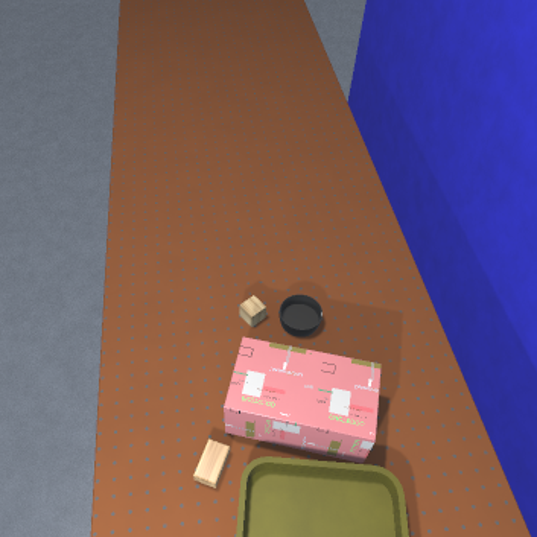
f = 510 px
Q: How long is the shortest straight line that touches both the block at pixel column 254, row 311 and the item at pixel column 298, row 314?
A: approx. 2 cm
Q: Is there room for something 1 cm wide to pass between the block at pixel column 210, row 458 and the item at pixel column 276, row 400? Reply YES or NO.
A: YES
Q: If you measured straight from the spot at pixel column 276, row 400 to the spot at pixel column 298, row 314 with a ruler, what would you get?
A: approx. 21 cm
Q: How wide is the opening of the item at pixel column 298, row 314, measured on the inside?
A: approx. 6 cm
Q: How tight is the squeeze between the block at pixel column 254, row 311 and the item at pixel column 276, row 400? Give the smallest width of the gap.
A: approx. 7 cm
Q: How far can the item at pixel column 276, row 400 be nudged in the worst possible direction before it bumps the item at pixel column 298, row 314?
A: approx. 7 cm
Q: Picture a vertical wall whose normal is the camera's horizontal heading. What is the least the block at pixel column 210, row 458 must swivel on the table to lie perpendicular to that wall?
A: approx. 16°
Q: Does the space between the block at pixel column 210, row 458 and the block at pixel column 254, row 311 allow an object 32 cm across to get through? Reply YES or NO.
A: NO
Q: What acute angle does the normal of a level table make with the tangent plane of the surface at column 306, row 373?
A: approx. 90°
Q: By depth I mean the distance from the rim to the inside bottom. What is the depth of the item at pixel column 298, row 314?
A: approx. 2 cm
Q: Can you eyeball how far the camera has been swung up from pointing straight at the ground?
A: approx. 40°
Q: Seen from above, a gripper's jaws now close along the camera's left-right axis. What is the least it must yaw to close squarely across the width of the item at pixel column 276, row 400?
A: approx. 82°
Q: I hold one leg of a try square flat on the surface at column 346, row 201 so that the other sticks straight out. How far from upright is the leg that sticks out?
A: approx. 0°
